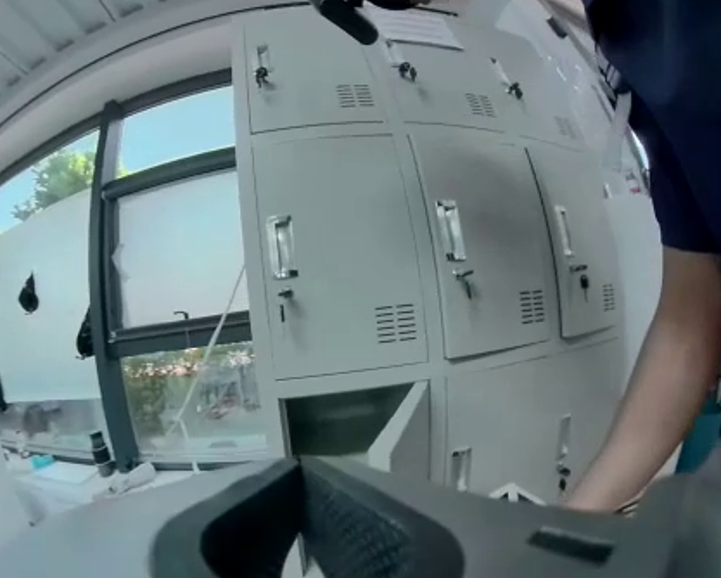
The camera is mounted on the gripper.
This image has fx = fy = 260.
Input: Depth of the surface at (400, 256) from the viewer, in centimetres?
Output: Approx. 44.8 centimetres.
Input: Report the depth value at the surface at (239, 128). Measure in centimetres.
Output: Approx. 42.9 centimetres.
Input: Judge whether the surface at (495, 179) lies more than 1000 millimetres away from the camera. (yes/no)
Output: No.
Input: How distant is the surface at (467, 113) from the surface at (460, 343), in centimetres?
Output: Approx. 47.6 centimetres.
